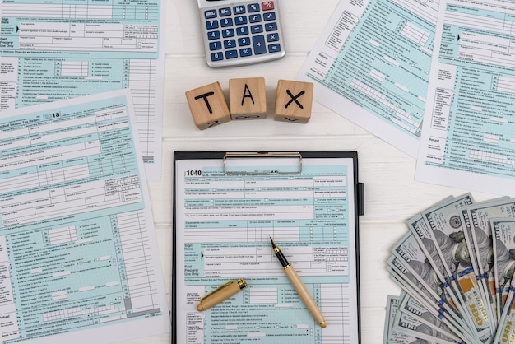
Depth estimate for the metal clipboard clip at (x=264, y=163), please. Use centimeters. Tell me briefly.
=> 91.4cm.
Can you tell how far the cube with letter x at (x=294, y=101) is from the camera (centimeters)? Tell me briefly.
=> I'd estimate 88.9cm.
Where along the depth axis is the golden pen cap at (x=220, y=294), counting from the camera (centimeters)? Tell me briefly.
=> I'd estimate 88.9cm.
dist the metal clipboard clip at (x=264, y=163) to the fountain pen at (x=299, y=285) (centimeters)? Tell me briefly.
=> Looks like 15.3cm.
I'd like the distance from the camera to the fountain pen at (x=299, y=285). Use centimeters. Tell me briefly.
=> It's 88.5cm away.
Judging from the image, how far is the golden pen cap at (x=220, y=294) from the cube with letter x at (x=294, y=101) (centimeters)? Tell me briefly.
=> My estimate is 24.4cm.
